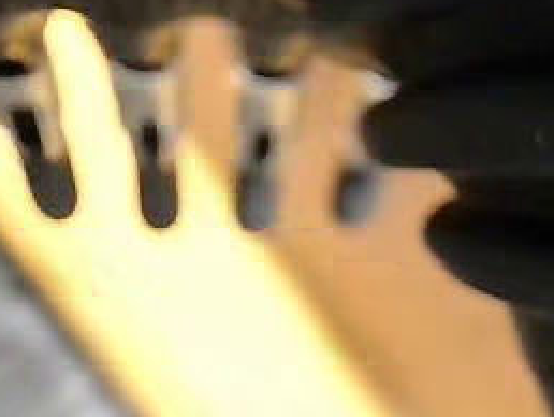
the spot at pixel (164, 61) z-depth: 116 millimeters
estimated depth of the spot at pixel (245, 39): 104 millimeters
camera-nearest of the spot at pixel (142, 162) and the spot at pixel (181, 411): The spot at pixel (142, 162)
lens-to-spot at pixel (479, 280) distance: 94 millimeters
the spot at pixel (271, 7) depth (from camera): 95 millimeters
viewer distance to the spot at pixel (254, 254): 505 millimeters
